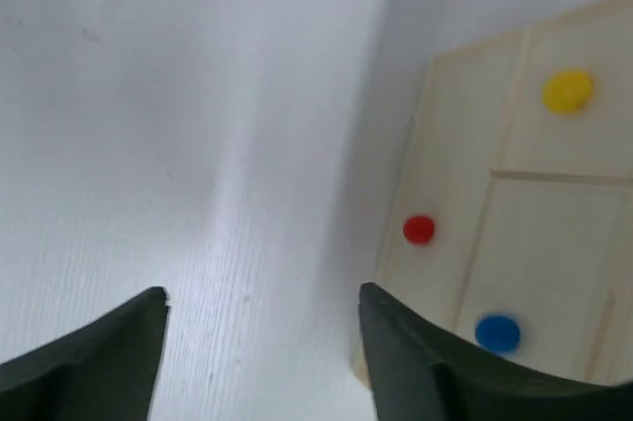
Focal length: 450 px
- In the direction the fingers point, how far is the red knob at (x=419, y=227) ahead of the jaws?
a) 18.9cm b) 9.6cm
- b
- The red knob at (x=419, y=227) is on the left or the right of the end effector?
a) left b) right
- b
